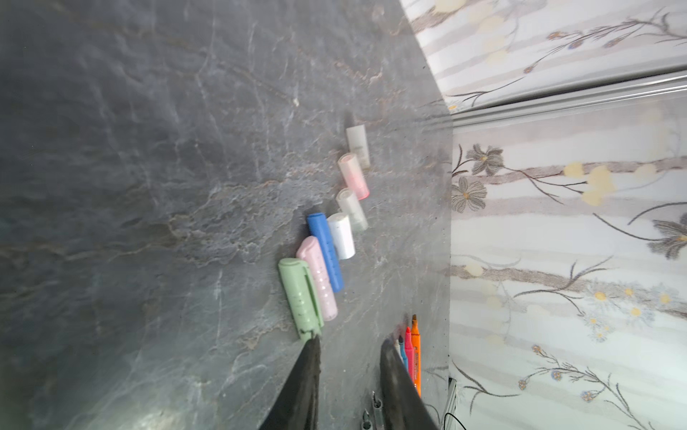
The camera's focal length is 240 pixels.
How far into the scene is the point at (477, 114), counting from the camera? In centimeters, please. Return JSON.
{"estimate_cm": 68.5}
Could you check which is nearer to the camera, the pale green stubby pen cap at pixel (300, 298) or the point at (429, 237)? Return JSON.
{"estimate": "pale green stubby pen cap at pixel (300, 298)"}
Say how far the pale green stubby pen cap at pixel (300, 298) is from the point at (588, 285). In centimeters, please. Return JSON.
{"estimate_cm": 74.4}
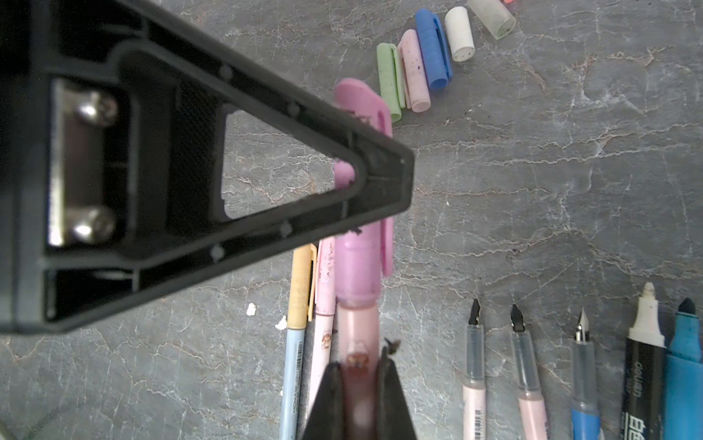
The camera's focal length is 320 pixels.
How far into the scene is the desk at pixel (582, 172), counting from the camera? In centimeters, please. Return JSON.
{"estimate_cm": 18.3}
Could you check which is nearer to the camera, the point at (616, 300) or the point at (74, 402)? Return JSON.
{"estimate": "point at (616, 300)"}
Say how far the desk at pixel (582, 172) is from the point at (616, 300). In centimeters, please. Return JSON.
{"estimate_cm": 6.6}
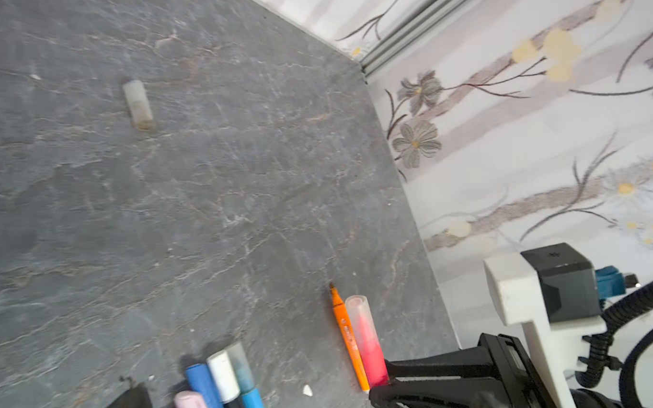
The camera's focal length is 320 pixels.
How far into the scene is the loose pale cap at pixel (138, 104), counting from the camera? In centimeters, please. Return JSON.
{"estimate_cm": 25.4}
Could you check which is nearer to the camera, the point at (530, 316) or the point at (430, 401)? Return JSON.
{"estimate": "point at (530, 316)"}
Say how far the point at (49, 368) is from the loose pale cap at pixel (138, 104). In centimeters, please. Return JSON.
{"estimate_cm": 18.4}
